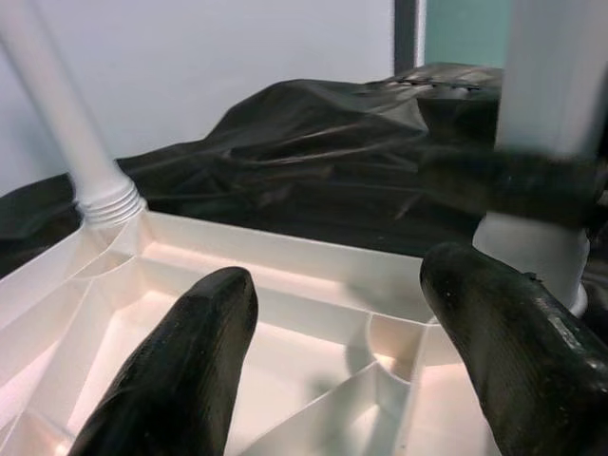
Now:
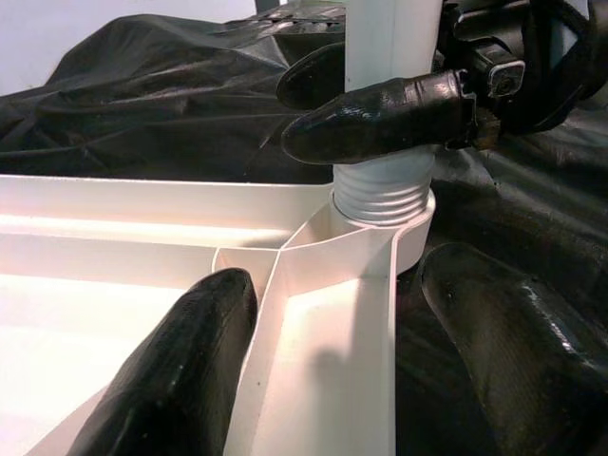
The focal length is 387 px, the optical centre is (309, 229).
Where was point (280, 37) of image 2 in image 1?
[420, 101]
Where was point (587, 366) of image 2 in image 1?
on the gripper
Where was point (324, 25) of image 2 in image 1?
[464, 90]
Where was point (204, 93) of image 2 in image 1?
[347, 156]
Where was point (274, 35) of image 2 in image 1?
[413, 100]
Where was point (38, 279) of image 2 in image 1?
hidden
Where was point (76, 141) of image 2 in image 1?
[240, 194]
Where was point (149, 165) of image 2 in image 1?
[299, 223]
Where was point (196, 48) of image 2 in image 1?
[341, 112]
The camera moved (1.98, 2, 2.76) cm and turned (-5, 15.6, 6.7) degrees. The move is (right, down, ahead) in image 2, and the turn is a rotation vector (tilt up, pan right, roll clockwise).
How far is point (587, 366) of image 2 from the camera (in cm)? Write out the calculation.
Match in image 1: it moves with the camera, so can't triangulate
Depth by eye: about 5.6 cm
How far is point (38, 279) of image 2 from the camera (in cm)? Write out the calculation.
Match in image 1: hidden, so can't triangulate
Depth by eye: about 20.4 cm
